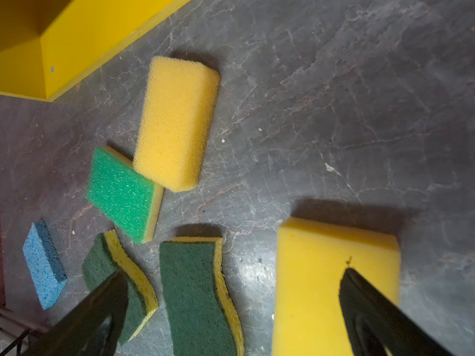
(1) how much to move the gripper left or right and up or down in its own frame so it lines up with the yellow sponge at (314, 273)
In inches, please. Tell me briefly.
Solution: The gripper should go 2.1 inches right and 1.6 inches down.
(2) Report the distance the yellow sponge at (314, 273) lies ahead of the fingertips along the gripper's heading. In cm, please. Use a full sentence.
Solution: The approach depth from the fingertips to the yellow sponge at (314, 273) is about 3.7 centimetres.
